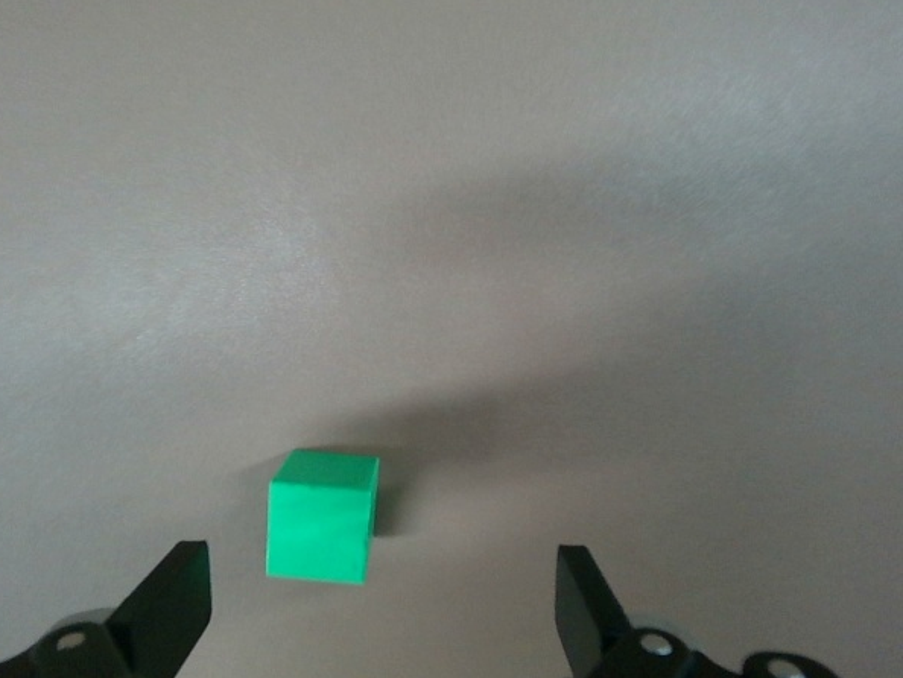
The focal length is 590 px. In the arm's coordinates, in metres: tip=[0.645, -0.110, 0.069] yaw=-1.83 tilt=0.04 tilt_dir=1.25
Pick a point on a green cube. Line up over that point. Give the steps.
Green cube: pixel (323, 490)
Spot straight below the gripper: (401, 499)
Gap right in the image: about -0.024 m
Gap up in the image: about 0.013 m
Image right, in the arm's axes = (cos(yaw), sin(yaw)) = (cos(-1.83), sin(-1.83)) = (-0.256, -0.967)
Image up, in the arm's axes = (-sin(yaw), cos(yaw)) = (0.967, -0.256)
Move = gap right * image right + gap up * image up = -0.024 * (-0.256, -0.967) + 0.013 * (0.967, -0.256) = (0.019, 0.020) m
New position = tip + move = (0.645, -0.110) + (0.019, 0.020) = (0.664, -0.090) m
Length of the move = sqrt(0.019^2 + 0.020^2) = 0.028 m
Lined up before the move (within 0.02 m)? 0.028 >= 0.02, so no
